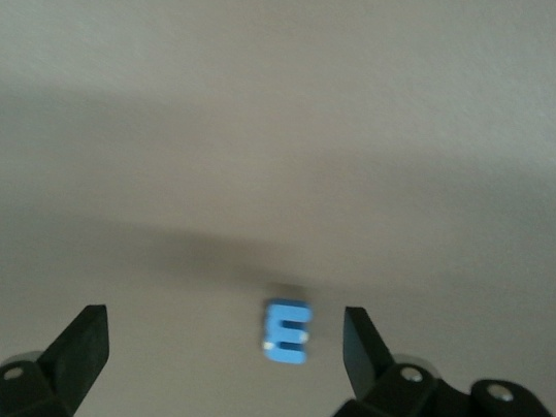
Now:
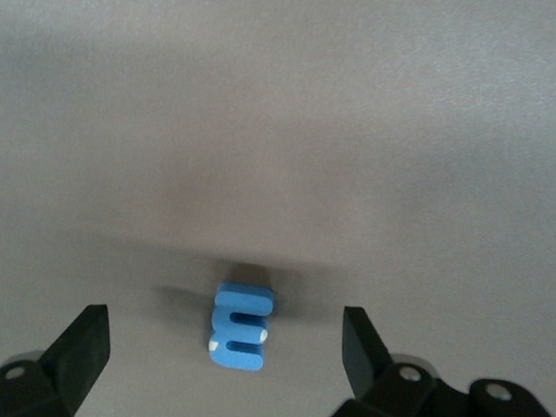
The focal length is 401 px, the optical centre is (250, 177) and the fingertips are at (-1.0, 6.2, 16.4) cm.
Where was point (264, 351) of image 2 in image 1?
[306, 348]
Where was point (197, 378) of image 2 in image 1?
[254, 370]
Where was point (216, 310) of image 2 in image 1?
[268, 318]
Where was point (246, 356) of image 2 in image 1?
[292, 353]
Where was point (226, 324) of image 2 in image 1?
[277, 329]
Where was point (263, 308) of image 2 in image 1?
[304, 316]
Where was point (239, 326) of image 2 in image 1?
[287, 330]
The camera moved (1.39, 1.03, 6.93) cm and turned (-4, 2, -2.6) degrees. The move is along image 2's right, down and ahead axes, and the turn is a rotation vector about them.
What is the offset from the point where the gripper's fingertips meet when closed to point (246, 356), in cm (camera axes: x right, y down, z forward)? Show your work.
Same point in image 1: (292, 353)
Lens distortion: small
Corrected for the turn = (292, 353) rotated by (4, -2, 2.6) degrees = (270, 321)
Shift in y = 321 - 356 = -35 px
Pixels from centre = 321 - 177 = 144 px
Depth = (focal length * move down - pixels from centre * move ahead) / shift = (401 * 1.03 - 144 * 6.93) / (-35) = (413.03 - 997.92) / (-35) = -584.89 / (-35) = 16.7 cm
Right of the camera = (x - centre x) * depth / focal length = (246 - 250) * 16.7 / 401 = -0.2 cm
Down from the camera = (y - centre y) * depth / focal length = (356 - 177) * 16.7 / 401 = 7.5 cm
Offset = (right, down, depth) - fingertips = (-0.2, 7.5, 16.7) - (-1.0, 6.2, 16.4) = (0.8, 1.3, 0.3) cm
Between the fingers? maybe
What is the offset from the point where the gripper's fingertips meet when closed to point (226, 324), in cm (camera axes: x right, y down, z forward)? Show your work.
Same point in image 1: (277, 329)
Lens distortion: small
Corrected for the turn = (277, 329) rotated by (4, -2, 2.6) degrees = (256, 298)
Shift in x = 256 - 226 = 30 px
Pixels from centre = 256 - 250 = 6 px
Depth = (focal length * move right - pixels from centre * move ahead) / shift = (401 * 1.39 - 6 * 6.93) / 30 = (557.39 - 41.58) / 30 = 515.81 / 30 = 17.2 cm
Right of the camera = (x - centre x) * depth / focal length = (226 - 250) * 17.2 / 401 = -1.0 cm
Down from the camera = (y - centre y) * depth / focal length = (324 - 177) * 17.2 / 401 = 6.3 cm
Offset = (right, down, depth) - fingertips = (-1.0, 6.3, 17.2) - (-1.0, 6.2, 16.4) = (0.0, 0.1, 0.8) cm
Between the fingers? maybe
